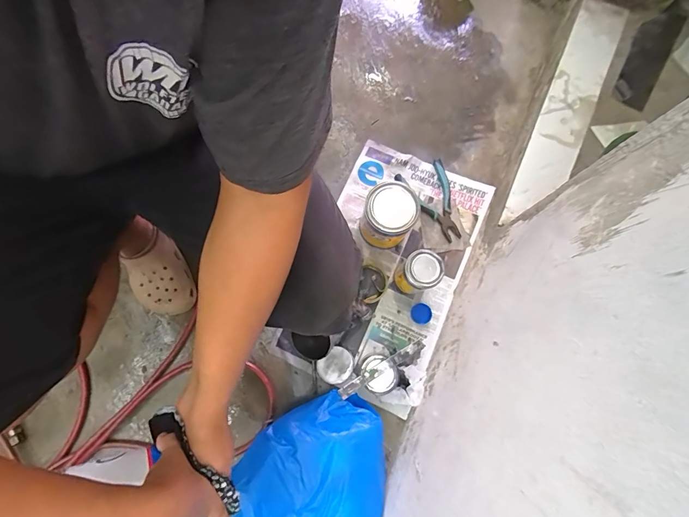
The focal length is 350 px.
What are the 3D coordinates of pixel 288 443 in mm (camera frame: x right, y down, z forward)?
(-94, 309, 591)

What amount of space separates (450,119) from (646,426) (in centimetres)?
78.8

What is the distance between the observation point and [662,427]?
0.216 metres

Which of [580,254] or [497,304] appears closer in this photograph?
[580,254]

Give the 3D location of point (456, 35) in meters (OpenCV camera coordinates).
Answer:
(0.307, -0.610, 0.967)

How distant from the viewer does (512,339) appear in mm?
438

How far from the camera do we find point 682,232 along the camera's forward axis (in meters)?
0.256

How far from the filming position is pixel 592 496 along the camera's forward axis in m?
0.243

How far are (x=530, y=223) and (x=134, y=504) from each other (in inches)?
22.85

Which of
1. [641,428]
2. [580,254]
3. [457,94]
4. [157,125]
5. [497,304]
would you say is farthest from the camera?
[457,94]

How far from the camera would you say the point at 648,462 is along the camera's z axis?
21.6 centimetres

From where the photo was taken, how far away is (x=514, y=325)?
44.5 cm

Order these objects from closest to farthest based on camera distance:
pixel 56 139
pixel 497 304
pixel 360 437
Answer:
1. pixel 56 139
2. pixel 497 304
3. pixel 360 437

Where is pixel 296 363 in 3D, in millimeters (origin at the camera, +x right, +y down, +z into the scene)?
(-101, 219, 737)

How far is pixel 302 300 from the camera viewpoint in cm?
40.9

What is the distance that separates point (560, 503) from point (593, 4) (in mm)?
1026

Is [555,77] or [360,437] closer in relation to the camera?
[360,437]

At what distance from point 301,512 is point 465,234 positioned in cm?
62.4

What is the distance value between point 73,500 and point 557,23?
1.288 meters

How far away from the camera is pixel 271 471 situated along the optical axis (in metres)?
0.560

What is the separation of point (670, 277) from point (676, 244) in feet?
0.085

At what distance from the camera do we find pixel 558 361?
336 mm

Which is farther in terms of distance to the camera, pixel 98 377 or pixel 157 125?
pixel 98 377
